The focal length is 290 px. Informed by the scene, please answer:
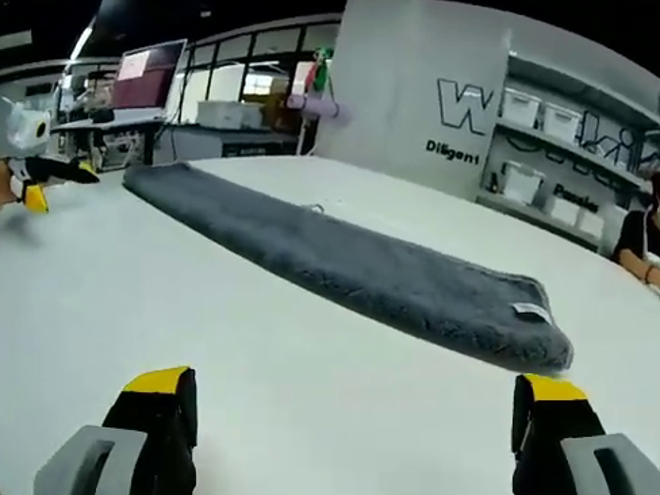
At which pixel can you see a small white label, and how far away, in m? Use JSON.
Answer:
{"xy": [530, 310], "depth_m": 0.243}

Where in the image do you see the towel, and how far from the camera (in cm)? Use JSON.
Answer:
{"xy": [346, 263], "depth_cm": 29.9}

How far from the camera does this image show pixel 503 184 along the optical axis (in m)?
1.880

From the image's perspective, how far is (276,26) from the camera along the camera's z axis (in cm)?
345.2

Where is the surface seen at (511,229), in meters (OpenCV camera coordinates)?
(0.502, -0.050, 0.677)

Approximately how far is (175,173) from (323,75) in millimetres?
2292

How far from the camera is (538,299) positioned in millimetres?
275

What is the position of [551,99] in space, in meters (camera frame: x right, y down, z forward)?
(1.920, -1.317, 1.697)

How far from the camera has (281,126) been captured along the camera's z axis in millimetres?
2786

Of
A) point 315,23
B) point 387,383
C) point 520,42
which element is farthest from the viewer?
point 315,23

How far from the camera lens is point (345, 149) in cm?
276.1

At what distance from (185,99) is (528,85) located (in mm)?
5997

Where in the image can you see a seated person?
(656, 245)

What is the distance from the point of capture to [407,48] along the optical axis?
2205 millimetres

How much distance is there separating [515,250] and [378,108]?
2.435 metres

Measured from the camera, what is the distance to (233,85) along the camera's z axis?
13.835 ft

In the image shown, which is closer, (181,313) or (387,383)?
(387,383)

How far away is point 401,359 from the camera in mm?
197

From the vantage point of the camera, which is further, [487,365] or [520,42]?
[520,42]

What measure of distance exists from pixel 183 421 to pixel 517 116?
2.211m
